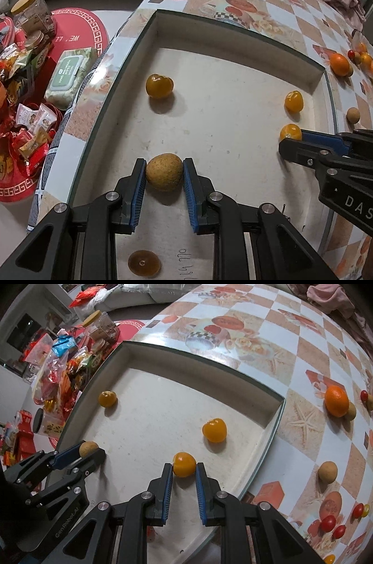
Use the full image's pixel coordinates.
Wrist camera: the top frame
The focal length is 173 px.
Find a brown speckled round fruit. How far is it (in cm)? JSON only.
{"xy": [164, 171], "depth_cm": 10.7}
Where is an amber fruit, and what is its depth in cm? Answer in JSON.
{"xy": [144, 263], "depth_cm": 8.7}
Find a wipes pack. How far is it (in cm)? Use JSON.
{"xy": [71, 75], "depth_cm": 33.0}
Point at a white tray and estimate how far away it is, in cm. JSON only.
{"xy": [219, 45], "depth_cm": 17.2}
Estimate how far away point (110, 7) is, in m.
1.026
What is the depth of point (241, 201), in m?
0.118
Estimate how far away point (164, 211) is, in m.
0.118
